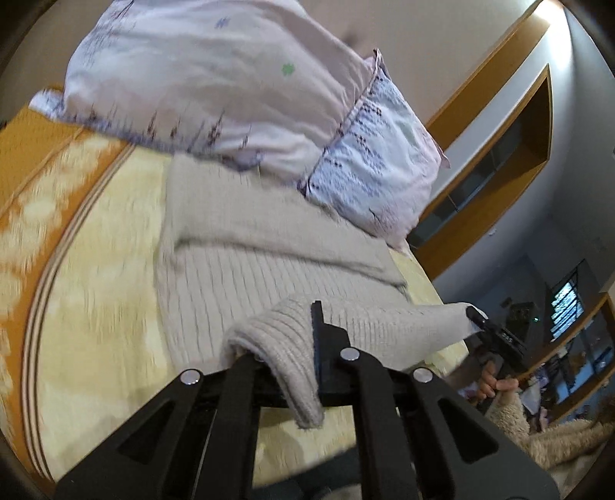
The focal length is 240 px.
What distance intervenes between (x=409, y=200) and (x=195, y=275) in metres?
0.576

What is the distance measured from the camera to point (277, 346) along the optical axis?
84mm

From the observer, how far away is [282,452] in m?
0.132

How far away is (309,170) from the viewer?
0.475m

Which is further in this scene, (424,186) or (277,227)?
(424,186)

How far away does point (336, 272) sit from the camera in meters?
0.373

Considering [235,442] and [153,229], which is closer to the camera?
[235,442]

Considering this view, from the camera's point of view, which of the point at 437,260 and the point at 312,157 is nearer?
the point at 312,157

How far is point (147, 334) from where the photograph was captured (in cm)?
13.9

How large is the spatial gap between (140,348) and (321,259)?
0.285 meters

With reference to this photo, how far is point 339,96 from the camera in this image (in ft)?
1.280

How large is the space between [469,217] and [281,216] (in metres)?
1.823

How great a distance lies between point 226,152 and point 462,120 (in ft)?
2.668

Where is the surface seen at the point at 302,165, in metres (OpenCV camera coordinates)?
(-0.007, -0.170, 0.445)

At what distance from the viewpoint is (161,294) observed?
0.170 metres

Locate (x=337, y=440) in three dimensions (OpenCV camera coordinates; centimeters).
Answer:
(2.8, 16.9, 16.1)

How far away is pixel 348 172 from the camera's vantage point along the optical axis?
492 mm

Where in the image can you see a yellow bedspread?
(96,277)

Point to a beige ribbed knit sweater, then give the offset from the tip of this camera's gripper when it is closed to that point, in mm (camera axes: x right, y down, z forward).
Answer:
[246,269], offset (-63, -15, 116)
